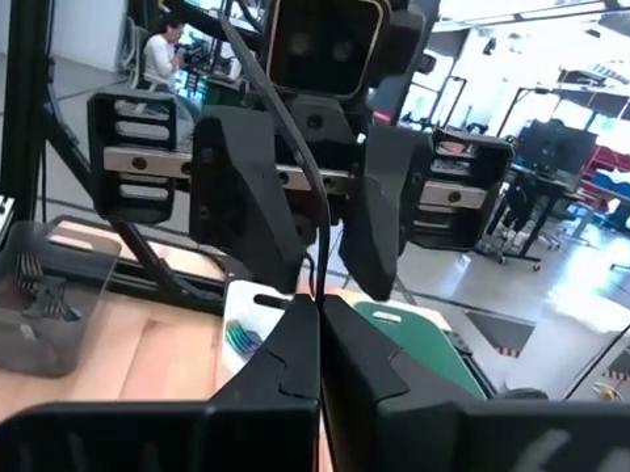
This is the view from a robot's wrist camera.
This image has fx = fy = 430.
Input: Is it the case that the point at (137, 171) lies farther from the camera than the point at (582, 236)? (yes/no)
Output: no
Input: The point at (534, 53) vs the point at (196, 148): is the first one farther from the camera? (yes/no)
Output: yes
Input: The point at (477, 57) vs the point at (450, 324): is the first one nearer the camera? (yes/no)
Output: no
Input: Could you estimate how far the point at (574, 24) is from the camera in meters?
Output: Its depth is about 4.79 m.
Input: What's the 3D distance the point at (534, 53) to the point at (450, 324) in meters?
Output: Estimated: 3.68 m.
